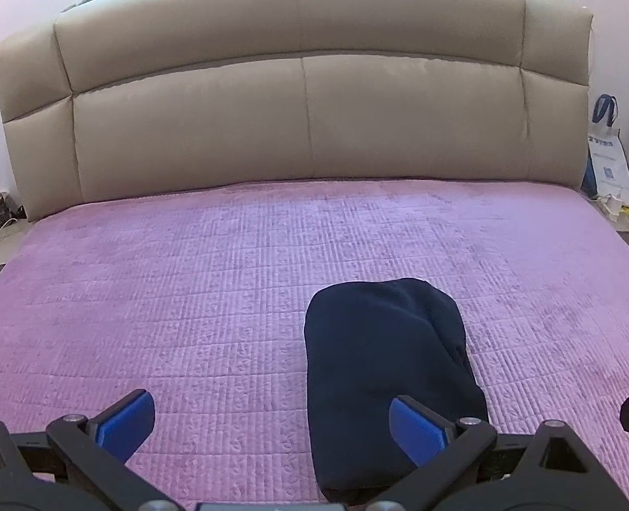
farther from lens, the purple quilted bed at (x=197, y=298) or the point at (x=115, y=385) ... purple quilted bed at (x=197, y=298)
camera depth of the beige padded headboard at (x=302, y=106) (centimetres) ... 97
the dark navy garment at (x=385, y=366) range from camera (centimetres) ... 43
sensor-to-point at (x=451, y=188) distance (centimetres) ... 103
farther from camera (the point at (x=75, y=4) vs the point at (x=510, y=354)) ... point at (x=75, y=4)
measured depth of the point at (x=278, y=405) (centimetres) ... 50
